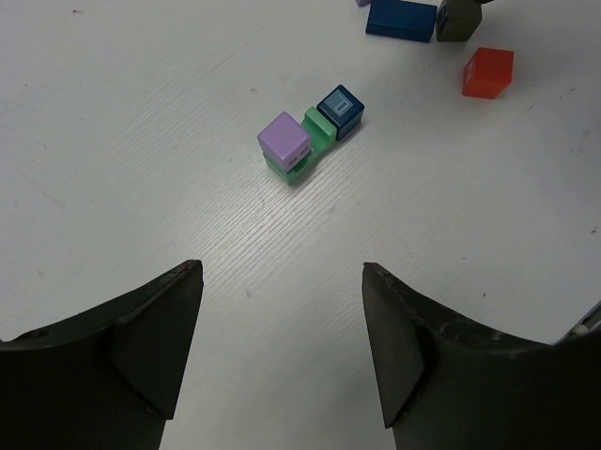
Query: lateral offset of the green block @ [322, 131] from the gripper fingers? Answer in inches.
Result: right: 1 in
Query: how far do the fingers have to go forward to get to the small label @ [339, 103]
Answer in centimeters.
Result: about 19 cm
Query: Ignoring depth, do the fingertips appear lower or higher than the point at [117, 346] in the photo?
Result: higher
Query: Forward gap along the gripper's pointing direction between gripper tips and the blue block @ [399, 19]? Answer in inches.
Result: about 11 in
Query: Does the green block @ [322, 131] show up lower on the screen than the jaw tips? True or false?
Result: false
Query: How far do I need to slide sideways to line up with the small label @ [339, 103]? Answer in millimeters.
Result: right: 42 mm
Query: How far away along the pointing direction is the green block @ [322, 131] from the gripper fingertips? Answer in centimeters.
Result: about 18 cm
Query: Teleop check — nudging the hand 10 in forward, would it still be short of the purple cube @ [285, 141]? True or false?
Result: false
